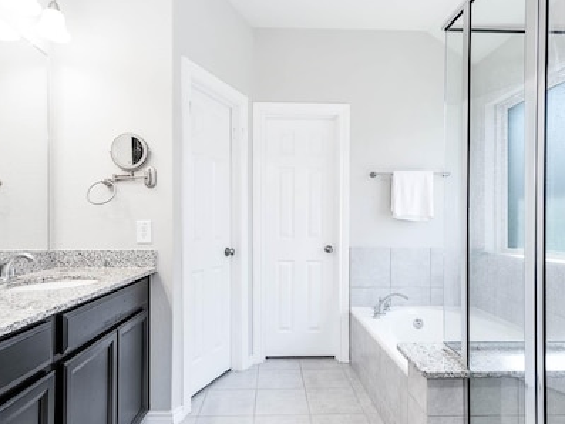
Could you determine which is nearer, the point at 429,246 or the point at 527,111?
the point at 527,111

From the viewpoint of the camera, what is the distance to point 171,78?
6.80 feet

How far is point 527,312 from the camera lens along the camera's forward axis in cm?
103

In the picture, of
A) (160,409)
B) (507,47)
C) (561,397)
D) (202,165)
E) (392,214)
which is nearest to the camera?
(561,397)

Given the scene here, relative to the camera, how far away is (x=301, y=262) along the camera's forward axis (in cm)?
300

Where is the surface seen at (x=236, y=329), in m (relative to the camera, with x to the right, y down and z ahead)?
(-0.33, 0.87, 2.74)

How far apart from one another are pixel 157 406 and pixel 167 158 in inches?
52.6

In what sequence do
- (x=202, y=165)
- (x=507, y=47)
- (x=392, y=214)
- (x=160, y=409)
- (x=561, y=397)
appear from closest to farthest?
(x=561, y=397) → (x=507, y=47) → (x=160, y=409) → (x=202, y=165) → (x=392, y=214)

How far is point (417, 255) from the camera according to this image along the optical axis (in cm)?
302

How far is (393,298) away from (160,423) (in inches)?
73.4

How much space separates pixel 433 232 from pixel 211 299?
1.82m

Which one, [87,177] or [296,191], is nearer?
[87,177]

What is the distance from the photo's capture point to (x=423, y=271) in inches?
118

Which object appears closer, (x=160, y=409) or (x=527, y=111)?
(x=527, y=111)

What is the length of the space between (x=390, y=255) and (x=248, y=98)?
165 cm

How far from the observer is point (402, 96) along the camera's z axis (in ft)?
10.1

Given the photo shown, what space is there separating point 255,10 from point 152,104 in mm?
1253

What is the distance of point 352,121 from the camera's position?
304 centimetres

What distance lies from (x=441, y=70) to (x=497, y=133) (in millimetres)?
2173

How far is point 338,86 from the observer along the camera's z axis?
3.03 meters

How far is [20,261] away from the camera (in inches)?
70.7

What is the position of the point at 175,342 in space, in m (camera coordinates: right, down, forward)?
(-0.59, 0.72, 2.05)

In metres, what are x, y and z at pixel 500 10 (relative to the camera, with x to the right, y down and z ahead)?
(0.69, -0.63, 1.21)
